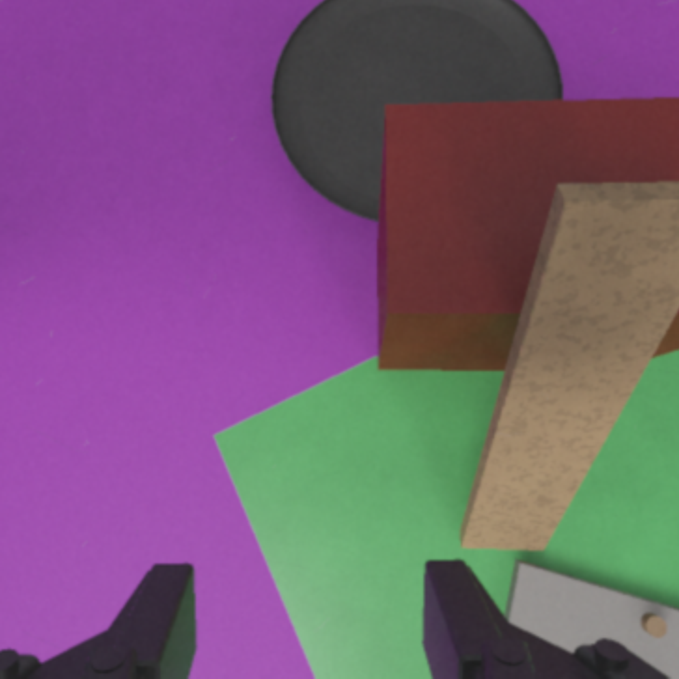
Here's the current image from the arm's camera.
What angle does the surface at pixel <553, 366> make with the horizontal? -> about 58°
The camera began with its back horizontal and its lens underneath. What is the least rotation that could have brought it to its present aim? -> about 11°
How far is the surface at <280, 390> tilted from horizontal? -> about 1°
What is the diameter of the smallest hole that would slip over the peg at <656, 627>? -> about 1 centimetre
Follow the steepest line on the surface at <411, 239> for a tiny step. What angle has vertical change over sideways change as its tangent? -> about 0°
